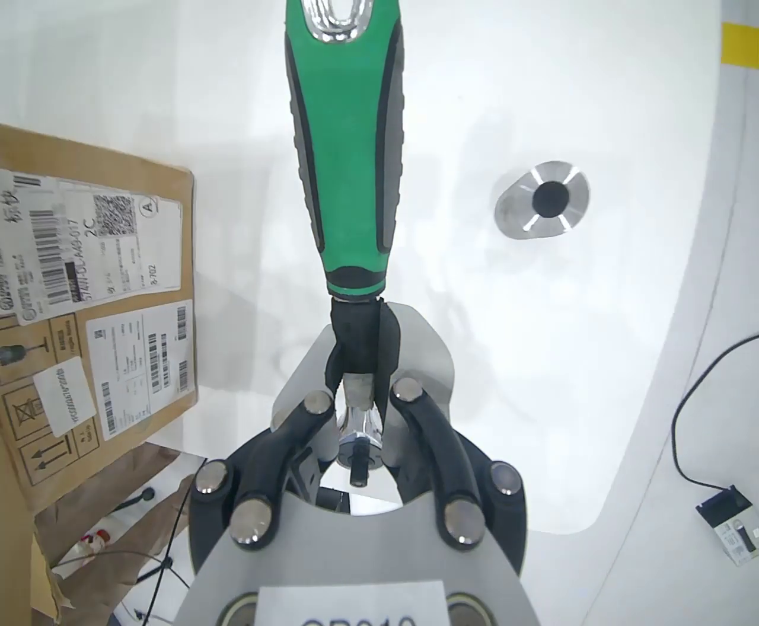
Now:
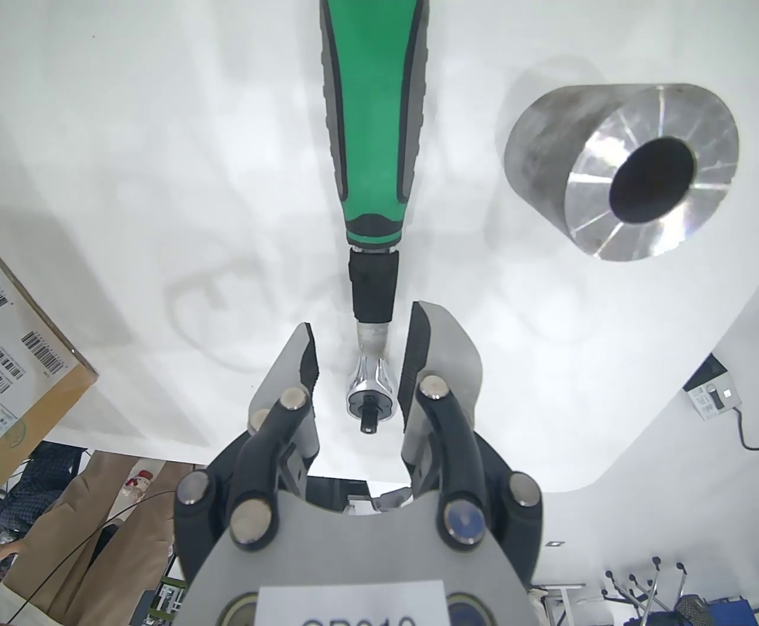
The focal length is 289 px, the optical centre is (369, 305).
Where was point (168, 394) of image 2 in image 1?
[234, 367]
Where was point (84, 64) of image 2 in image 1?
[290, 142]
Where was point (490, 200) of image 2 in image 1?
[487, 230]
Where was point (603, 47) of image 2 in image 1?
[540, 159]
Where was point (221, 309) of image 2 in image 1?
[309, 290]
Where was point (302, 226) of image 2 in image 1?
hidden
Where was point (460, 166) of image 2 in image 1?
[470, 211]
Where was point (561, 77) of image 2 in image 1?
[520, 172]
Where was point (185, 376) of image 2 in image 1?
[257, 349]
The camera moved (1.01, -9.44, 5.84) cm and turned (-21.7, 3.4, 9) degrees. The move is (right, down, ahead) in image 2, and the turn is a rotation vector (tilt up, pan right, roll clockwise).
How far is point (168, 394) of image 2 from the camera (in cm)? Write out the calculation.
In image 1: (234, 367)
Lens distortion: small
With the camera's turn undone = (234, 367) rotated by (21.7, -3.4, -9) degrees = (219, 279)
Shift in y = 279 - 394 = -115 px
Pixels from centre = 279 - 305 = -26 px
Depth = (focal length × move down - pixels from centre × move ahead) / shift = (289 × (-9.44) - (-26) × 5.84) / (-115) = (-2728.16 - (-151.84)) / (-115) = -2576.32 / (-115) = 22.4 cm
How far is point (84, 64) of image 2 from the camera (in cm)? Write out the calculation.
In image 1: (290, 142)
Lens distortion: too large to triangulate
Depth by eye ≈ 9.5 cm
